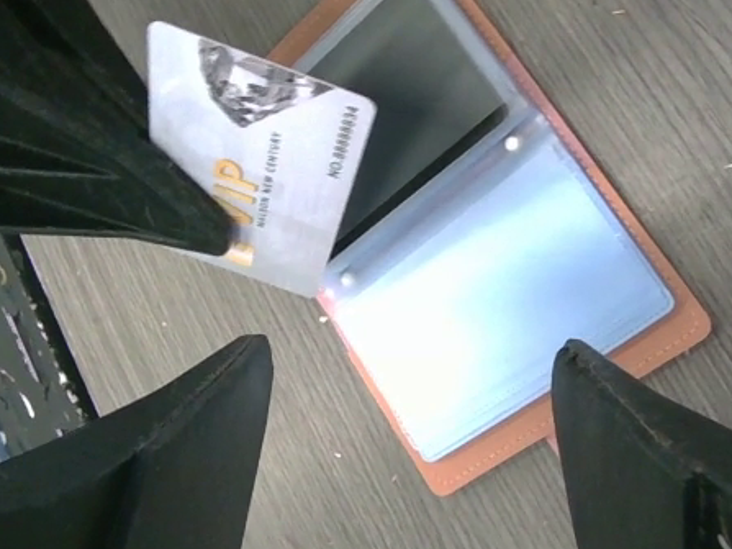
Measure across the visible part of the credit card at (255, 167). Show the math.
True size ≈ 5.4 cm
Edges: (149, 130), (347, 199)
Apparent size = √((347 - 149)² + (199 - 130)²) = 210 px
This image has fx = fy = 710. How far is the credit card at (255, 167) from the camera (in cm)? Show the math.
Depth = focal length · true size / apparent size = 710 · 5.4 / 210 = 18.3 cm
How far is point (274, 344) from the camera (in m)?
0.264
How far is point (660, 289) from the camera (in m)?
0.195
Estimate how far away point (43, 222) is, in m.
0.197
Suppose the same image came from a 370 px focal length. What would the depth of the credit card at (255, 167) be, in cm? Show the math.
Depth = focal length · true size / apparent size = 370 · 5.4 / 210 = 9.5 cm
